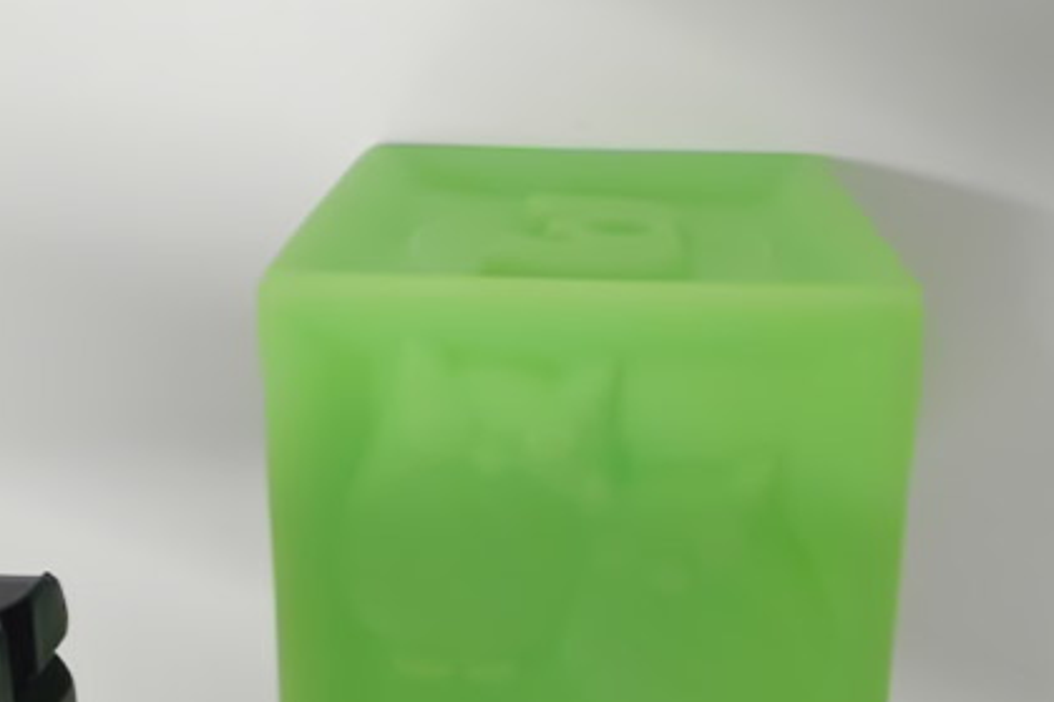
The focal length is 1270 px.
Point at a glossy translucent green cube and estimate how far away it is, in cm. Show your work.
Position in the image: (594, 391)
Endpoints: (273, 487), (904, 502)
Size in the image = sqrt((904 - 273)**2 + (502 - 487)**2) = 631 px
Actual size ~ 5.4 cm
Depth = focal length * actual size / size in the image = 1270 * 5.4 / 631 = 10.9 cm
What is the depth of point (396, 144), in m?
0.153
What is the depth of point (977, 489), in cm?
16.5
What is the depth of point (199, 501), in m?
0.166
